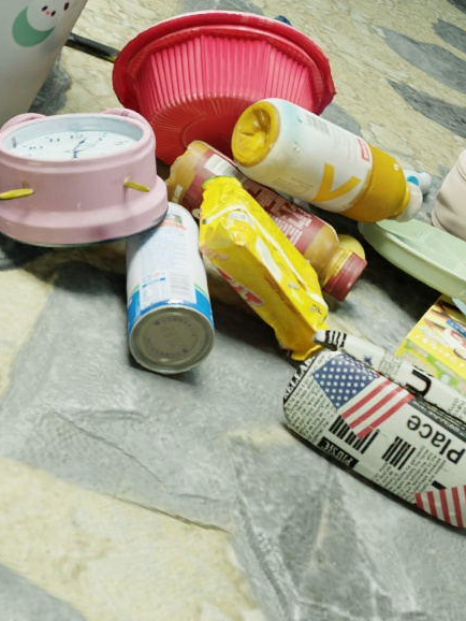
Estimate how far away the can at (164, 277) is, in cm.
66.2
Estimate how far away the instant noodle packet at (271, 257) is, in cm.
71.8
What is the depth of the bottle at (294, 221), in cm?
81.1
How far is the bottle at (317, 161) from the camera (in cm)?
82.3
